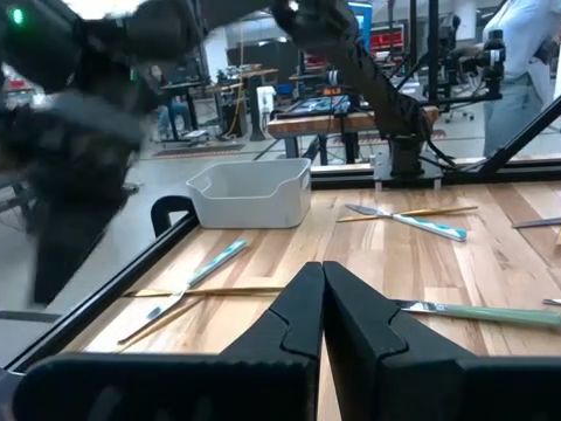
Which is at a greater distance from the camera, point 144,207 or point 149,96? Point 144,207
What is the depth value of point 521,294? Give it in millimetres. Roughly 374 millimetres
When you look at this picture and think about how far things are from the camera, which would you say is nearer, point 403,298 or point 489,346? Point 489,346
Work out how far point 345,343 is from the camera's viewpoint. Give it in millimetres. Roughly 77 millimetres
